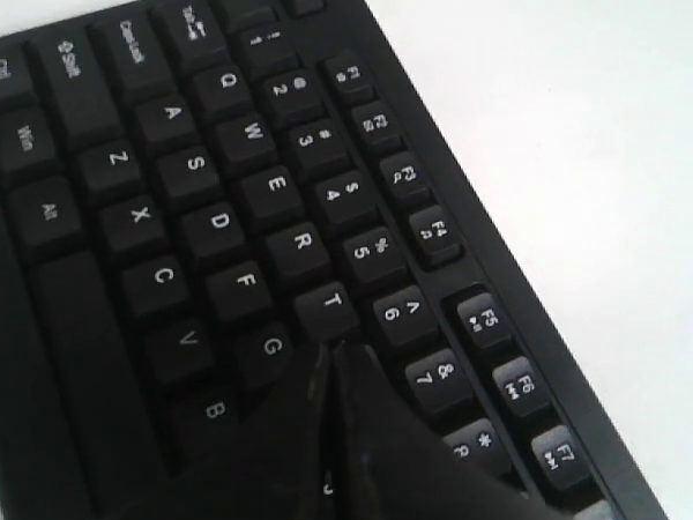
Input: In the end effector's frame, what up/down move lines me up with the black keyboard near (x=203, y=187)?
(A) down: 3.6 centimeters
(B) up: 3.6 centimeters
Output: B
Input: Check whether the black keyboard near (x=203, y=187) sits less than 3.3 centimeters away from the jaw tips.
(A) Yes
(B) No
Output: B
